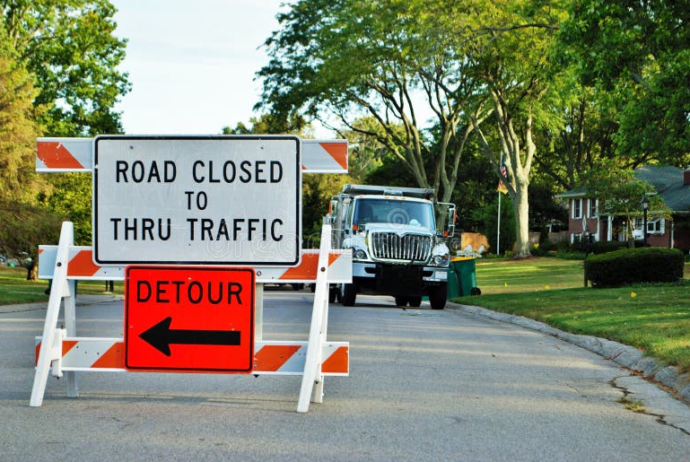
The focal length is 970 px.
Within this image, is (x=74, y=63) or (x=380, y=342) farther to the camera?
(x=74, y=63)

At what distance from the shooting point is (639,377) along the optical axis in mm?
10657

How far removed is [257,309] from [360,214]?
55.4 feet

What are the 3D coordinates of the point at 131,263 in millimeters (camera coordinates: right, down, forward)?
(-1647, 249, 7471)

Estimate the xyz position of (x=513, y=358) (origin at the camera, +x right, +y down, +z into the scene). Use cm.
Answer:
(208, 157, 1195)

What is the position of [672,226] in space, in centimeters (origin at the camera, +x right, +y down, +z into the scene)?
(1966, -27, 5825)

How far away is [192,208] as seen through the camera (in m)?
7.48

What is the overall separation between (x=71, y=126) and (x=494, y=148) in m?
27.0

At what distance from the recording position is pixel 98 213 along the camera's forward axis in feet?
24.7

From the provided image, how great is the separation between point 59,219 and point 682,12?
2478 centimetres

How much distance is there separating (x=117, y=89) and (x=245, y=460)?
172 ft

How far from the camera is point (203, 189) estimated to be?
24.5 feet

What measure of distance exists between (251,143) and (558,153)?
7448 cm

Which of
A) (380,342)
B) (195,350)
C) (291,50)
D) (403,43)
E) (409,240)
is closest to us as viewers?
(195,350)

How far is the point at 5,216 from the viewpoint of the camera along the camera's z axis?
1464 inches

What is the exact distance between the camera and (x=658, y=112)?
2395 cm

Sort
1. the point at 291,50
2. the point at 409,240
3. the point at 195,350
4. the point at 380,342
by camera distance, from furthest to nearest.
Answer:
the point at 291,50
the point at 409,240
the point at 380,342
the point at 195,350

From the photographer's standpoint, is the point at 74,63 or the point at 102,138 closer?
the point at 102,138

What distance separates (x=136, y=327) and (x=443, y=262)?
1728cm

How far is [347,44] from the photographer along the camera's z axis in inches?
1692

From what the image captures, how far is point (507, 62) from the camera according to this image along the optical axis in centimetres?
4138

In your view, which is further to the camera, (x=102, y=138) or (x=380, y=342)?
(x=380, y=342)

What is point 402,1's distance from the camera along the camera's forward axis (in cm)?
4043
